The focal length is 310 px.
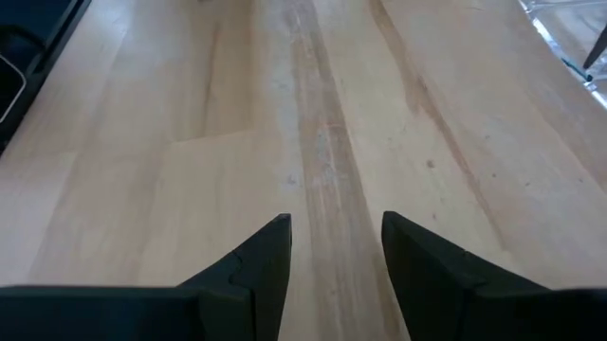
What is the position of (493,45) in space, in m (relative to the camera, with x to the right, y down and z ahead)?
(0.110, -0.074, 0.178)

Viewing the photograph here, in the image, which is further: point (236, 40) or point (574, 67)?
point (236, 40)

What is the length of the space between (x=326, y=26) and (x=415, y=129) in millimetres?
102

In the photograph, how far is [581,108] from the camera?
0.146m

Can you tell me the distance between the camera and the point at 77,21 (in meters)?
0.241

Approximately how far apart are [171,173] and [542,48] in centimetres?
21.2

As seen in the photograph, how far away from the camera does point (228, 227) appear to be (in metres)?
0.128

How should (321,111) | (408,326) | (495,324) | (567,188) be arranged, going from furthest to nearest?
(321,111) > (567,188) > (408,326) > (495,324)

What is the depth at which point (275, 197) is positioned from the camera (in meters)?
0.134

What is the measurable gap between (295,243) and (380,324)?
41 mm

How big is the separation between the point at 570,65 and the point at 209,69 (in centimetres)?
20.2

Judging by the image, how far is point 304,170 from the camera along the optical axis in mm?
140

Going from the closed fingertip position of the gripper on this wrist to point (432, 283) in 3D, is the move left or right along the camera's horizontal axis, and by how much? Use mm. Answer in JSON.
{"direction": "right", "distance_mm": 19}

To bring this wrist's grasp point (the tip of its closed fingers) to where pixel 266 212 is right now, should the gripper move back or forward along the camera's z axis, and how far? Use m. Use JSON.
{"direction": "forward", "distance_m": 0.021}

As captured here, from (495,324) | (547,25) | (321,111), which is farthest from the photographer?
(547,25)

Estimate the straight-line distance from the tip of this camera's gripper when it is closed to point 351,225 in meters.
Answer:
0.016

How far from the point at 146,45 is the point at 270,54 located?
0.091m

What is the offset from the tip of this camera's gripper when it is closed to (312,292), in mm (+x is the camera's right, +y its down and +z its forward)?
(-8, 24, 1)

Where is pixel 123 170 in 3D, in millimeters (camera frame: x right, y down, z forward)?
(-88, -1, 150)

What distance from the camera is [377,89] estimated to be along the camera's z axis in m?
0.166

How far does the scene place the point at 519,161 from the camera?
0.133 m

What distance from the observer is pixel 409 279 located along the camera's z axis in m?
0.084

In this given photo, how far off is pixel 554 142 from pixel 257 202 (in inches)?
5.29

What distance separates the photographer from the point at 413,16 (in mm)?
203

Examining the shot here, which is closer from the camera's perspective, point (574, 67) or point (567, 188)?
point (567, 188)

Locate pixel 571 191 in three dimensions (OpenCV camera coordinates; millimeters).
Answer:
(107, 8, 123)
